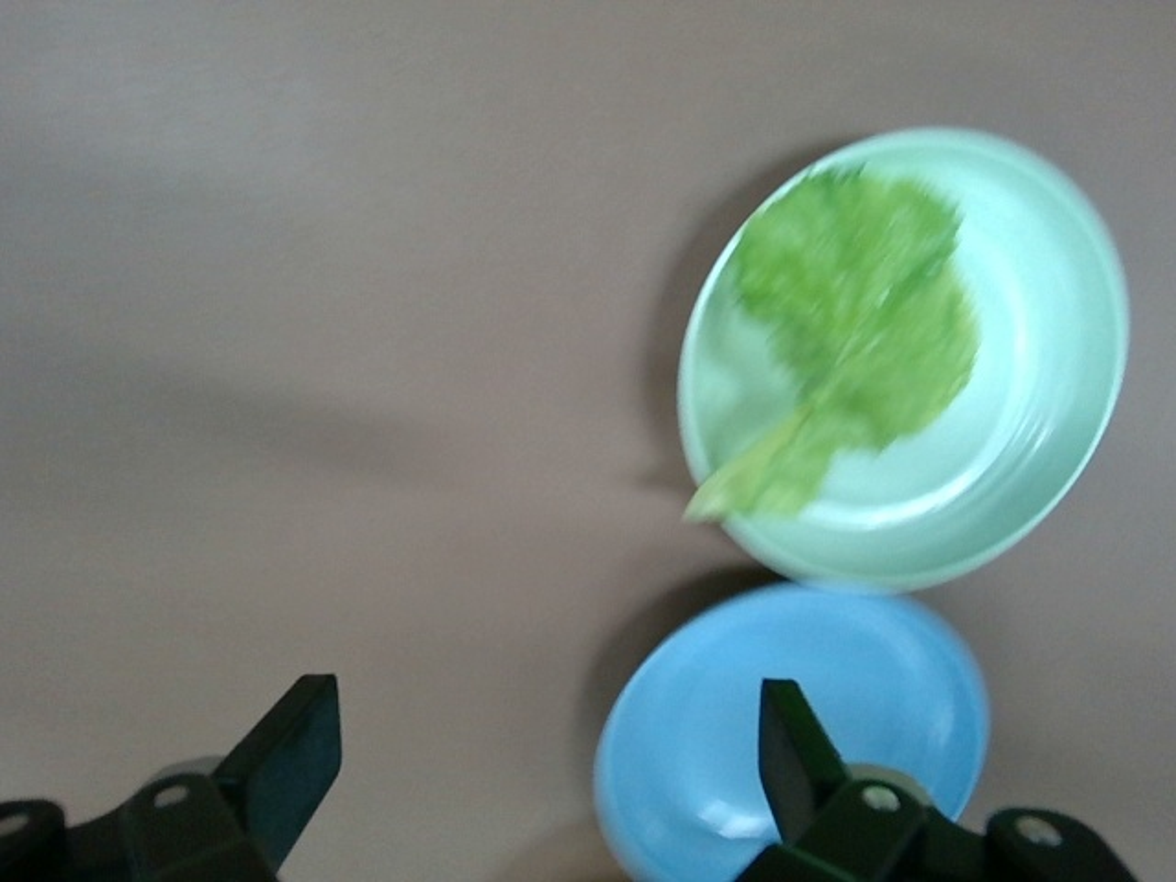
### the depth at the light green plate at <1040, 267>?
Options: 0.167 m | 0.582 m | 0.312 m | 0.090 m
0.312 m

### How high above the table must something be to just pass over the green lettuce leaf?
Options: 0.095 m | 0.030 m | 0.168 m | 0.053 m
0.030 m

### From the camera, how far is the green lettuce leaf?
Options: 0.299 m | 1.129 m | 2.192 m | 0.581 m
0.299 m

